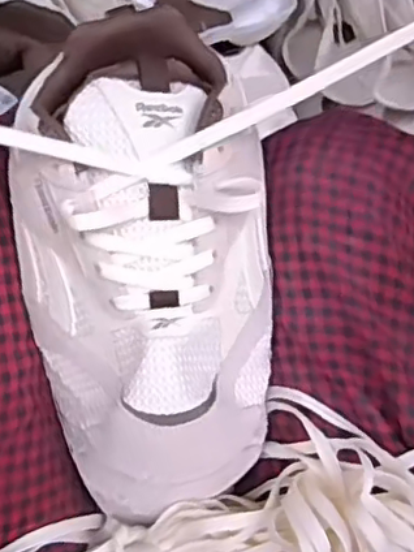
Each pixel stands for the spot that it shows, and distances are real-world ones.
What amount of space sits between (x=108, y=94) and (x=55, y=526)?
0.754 feet

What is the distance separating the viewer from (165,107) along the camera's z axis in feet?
1.28

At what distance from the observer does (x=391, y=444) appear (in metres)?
0.40

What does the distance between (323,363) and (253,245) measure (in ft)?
0.25

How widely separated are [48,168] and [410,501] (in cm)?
24.8

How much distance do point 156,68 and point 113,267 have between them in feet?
0.34

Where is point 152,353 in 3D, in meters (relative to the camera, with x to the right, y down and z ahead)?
(-0.028, 0.040, 0.381)

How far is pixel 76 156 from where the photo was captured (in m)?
0.37

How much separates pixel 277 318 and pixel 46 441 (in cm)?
14.9

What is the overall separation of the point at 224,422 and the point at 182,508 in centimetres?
5.2

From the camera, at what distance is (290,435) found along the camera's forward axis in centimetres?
41.6

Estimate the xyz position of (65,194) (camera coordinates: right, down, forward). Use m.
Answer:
(-0.070, -0.040, 0.377)

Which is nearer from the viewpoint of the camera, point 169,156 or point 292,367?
point 169,156

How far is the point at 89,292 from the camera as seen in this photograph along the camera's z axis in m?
0.39

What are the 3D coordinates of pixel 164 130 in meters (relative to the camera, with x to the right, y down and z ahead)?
(-0.021, -0.072, 0.385)

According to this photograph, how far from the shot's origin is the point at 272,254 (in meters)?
0.43

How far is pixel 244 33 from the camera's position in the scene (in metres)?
0.75

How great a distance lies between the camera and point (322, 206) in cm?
42.8

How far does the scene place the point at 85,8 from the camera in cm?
73.0
